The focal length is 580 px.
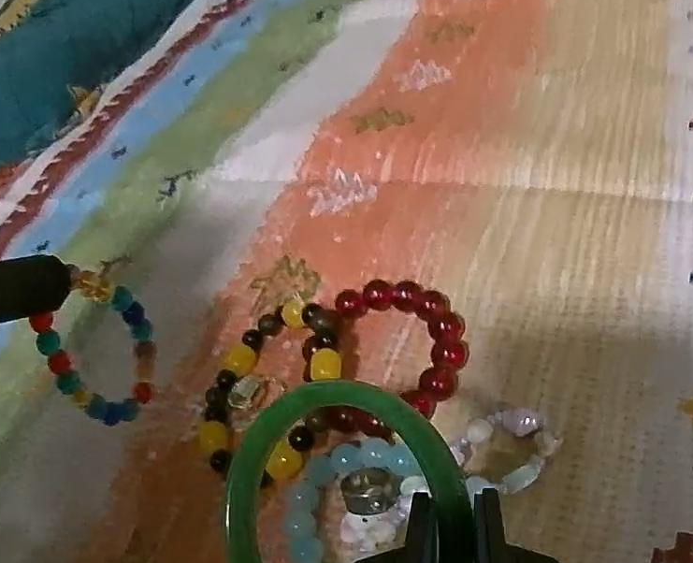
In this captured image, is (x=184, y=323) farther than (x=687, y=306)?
Yes

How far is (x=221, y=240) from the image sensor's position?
0.328 meters

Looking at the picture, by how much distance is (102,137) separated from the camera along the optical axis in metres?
0.543

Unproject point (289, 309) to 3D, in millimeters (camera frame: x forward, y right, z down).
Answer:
(250, -25, 12)

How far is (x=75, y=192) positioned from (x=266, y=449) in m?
0.418

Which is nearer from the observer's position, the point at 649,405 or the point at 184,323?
the point at 649,405

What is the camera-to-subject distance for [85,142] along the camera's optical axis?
1.829ft

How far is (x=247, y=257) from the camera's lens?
30.7cm

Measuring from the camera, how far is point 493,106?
33.1 centimetres

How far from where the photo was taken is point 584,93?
0.314 m

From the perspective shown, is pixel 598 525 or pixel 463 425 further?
pixel 463 425

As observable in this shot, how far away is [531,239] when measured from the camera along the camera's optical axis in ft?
0.809

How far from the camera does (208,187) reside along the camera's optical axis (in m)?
0.376

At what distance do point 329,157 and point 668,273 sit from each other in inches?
8.22

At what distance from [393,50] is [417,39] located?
0.021 meters

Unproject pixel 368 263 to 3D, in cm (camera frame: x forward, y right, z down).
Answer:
(27.1, 1.0, -0.9)

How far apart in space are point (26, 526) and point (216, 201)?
0.220 meters
